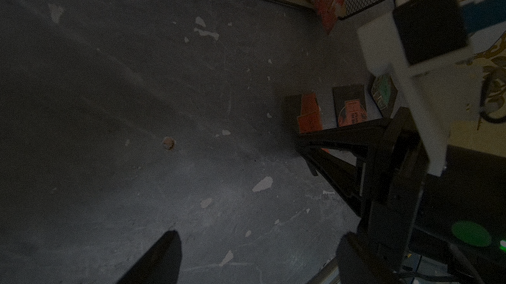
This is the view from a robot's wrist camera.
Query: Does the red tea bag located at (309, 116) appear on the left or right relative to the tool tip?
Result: right
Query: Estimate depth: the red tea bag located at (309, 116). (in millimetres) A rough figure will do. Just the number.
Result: 253
